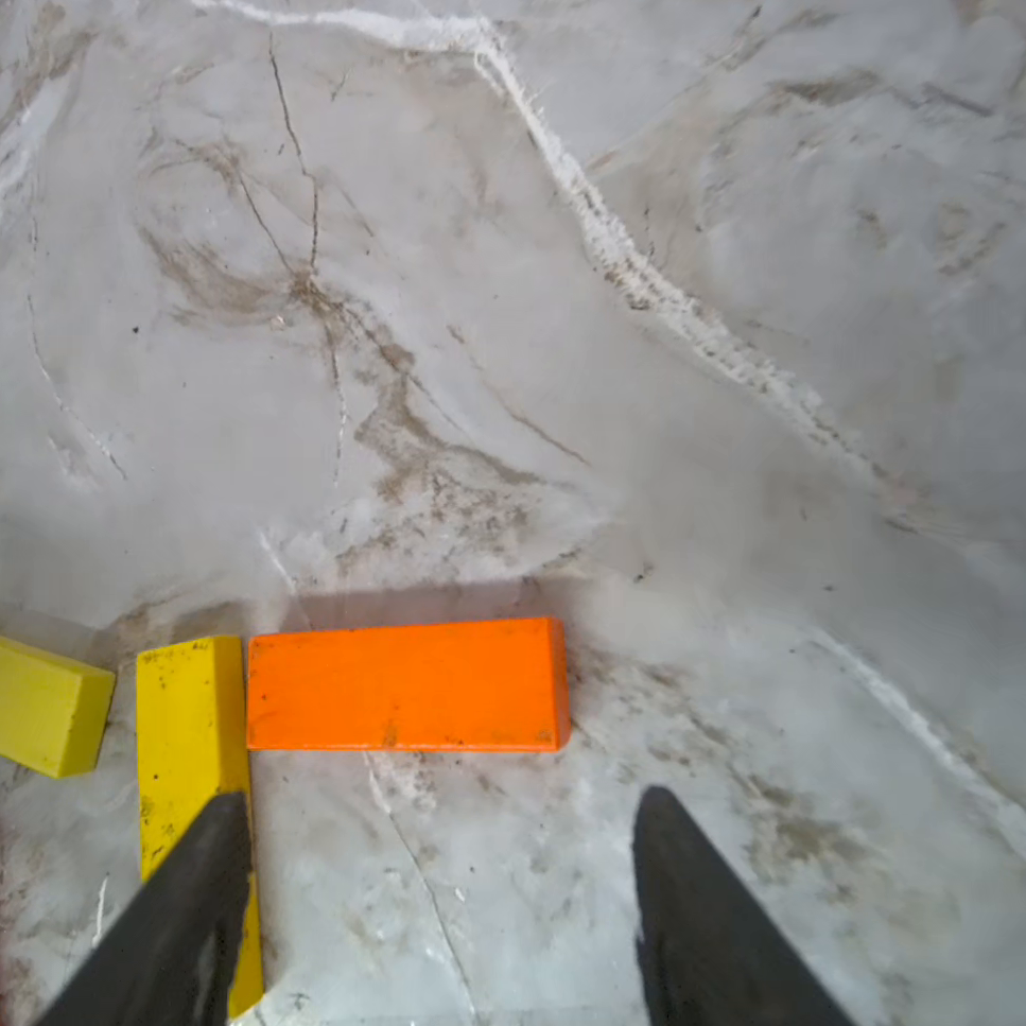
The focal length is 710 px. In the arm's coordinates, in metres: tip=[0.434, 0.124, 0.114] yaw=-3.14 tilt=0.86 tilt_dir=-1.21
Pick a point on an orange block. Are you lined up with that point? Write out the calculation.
Orange block: at (406, 682)
Where the gripper would land if it went straight down: (586, 762)
Error right in the picture ≈ -0.042 m
Error up in the picture ≈ 0.018 m
Picture right, in the arm's axes = (cos(yaw), sin(yaw)) = (cos(-3.14), sin(-3.14)) = (-1.000, -0.002)
Picture up, in the arm's axes = (-sin(yaw), cos(yaw)) = (0.002, -1.000)
Move = error right * picture right + error up * picture up = -0.042 * (-1.000, -0.002) + 0.018 * (0.002, -1.000) = (0.042, -0.018) m
New position = tip + move = (0.434, 0.124) + (0.042, -0.018) = (0.476, 0.106) m
Length of the move = sqrt(0.042^2 + (-0.018)^2) = 0.046 m
Lined up (within 0.02 m)? 0.046 >= 0.02, so no
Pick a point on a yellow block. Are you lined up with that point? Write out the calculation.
Yellow block: at (191, 730)
Where the gripper would land if it went straight down: (586, 762)
Error right in the picture ≈ -0.110 m
Error up in the picture ≈ 0.005 m
Picture right, in the arm's axes = (cos(yaw), sin(yaw)) = (cos(-3.14), sin(-3.14)) = (-1.000, -0.002)
Picture up, in the arm's axes = (-sin(yaw), cos(yaw)) = (0.002, -1.000)
Move = error right * picture right + error up * picture up = -0.110 * (-1.000, -0.002) + 0.005 * (0.002, -1.000) = (0.110, -0.005) m
New position = tip + move = (0.434, 0.124) + (0.110, -0.005) = (0.544, 0.119) m
Length of the move = sqrt(0.110^2 + (-0.005)^2) = 0.110 m
Lined up (within 0.02 m)? 0.110 >= 0.02, so no
